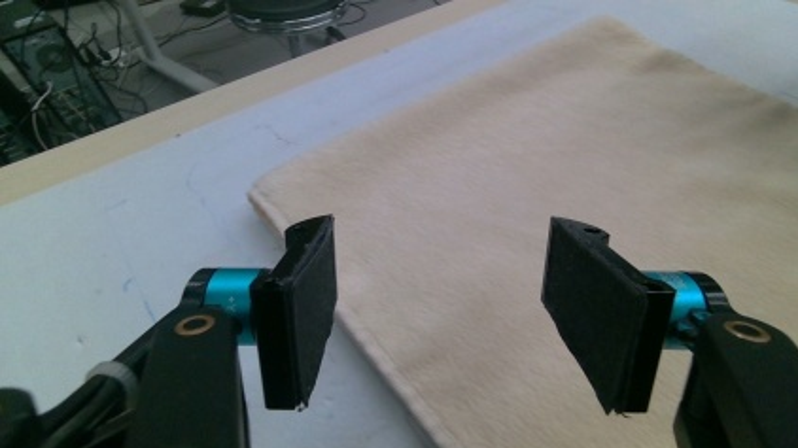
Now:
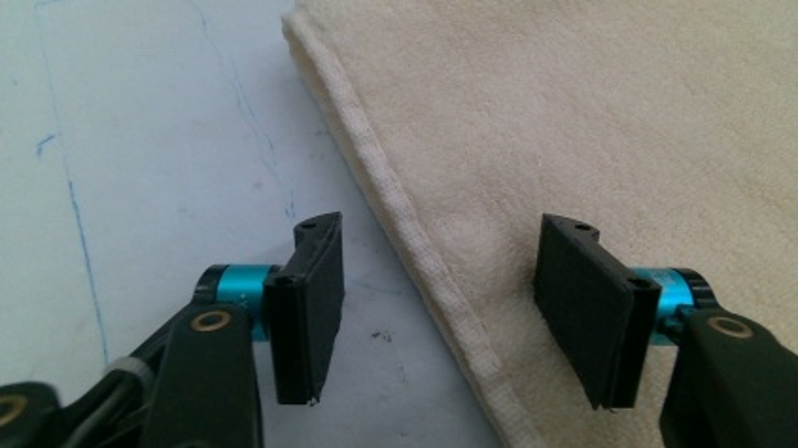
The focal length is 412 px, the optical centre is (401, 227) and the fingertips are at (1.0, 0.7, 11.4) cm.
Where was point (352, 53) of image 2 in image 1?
[283, 204]
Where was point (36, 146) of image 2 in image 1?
[123, 286]
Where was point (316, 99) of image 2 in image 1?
[271, 230]
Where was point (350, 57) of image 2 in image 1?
[283, 206]
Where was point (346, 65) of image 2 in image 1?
[281, 210]
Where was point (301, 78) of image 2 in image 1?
[261, 221]
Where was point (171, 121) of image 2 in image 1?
[193, 259]
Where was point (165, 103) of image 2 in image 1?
[188, 249]
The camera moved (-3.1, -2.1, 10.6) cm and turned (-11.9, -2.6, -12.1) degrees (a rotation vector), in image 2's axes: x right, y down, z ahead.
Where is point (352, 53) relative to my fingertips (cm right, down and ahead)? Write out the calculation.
Match in image 1: (283, 204)
Lens distortion: too large to triangulate
Estimated depth ~ 12.7 cm
Right of the camera = (x - centre x) * depth / focal length = (352 - 401) * 12.7 / 412 = -1.5 cm
Down from the camera = (y - centre y) * depth / focal length = (53 - 227) * 12.7 / 412 = -5.4 cm
Offset = (right, down, depth) - fingertips = (-1.5, -5.4, 12.7) - (1.0, 0.7, 11.4) = (-2.5, -6.1, 1.3) cm
Between the fingers? no
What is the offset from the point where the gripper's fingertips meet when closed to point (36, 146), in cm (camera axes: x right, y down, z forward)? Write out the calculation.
Match in image 1: (123, 286)
Lens distortion: small
Without the rotation = (123, 286) rotated by (11.9, 2.6, 12.1) degrees = (151, 144)
Disparity in x = 151 - 36 = 115 px
Pixels from centre = 151 - 401 = -250 px
Depth = (focal length * move right - pixels from centre * move ahead) / disparity = (412 * (-3.1) - (-250) * 10.6) / 115 = (-1277.2 - (-2650)) / 115 = 1372.8 / 115 = 11.9 cm
Right of the camera = (x - centre x) * depth / focal length = (36 - 401) * 11.9 / 412 = -10.5 cm
Down from the camera = (y - centre y) * depth / focal length = (146 - 227) * 11.9 / 412 = -2.3 cm
Offset = (right, down, depth) - fingertips = (-10.5, -2.3, 11.9) - (1.0, 0.7, 11.4) = (-11.5, -3.0, 0.5) cm
Between the fingers? no
